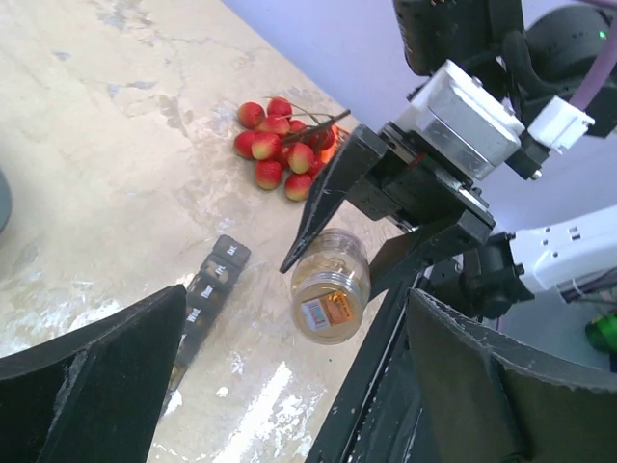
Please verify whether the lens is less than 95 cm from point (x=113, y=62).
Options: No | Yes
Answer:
Yes
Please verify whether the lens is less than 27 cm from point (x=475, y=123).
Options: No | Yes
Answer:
Yes
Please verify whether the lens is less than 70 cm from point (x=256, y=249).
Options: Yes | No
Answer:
Yes
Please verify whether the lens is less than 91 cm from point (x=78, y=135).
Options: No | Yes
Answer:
Yes
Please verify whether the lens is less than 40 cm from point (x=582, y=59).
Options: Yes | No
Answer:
Yes
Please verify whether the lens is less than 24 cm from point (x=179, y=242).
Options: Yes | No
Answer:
No
